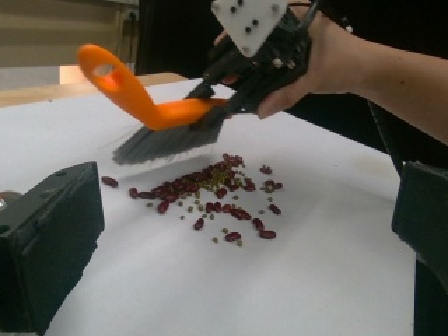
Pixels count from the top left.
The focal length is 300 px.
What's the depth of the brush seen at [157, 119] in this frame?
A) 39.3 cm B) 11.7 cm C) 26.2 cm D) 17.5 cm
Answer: C
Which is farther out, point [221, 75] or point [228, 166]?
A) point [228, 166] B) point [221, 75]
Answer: A
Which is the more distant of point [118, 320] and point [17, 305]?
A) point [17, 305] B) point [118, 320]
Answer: B
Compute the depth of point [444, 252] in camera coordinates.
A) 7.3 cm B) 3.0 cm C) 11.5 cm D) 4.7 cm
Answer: A
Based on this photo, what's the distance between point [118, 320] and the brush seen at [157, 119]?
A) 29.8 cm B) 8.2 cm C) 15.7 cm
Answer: C
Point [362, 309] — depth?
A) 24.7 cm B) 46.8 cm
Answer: A
